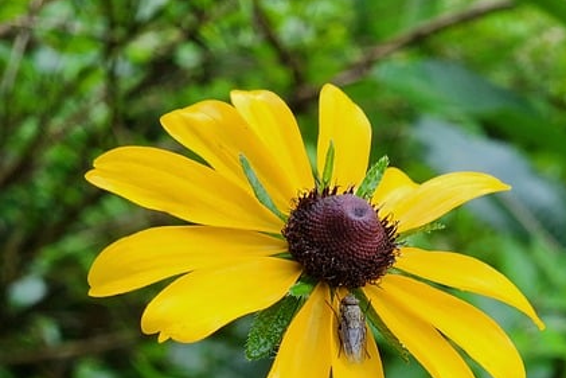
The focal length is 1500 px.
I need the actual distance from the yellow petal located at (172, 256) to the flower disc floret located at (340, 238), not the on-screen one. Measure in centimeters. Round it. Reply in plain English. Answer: Straight-line distance, the yellow petal located at (172, 256) to the flower disc floret located at (340, 238): 3 cm.
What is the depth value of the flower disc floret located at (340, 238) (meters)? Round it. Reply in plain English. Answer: The flower disc floret located at (340, 238) has a depth from the camera of 0.22 m.
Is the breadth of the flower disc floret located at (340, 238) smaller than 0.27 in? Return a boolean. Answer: False
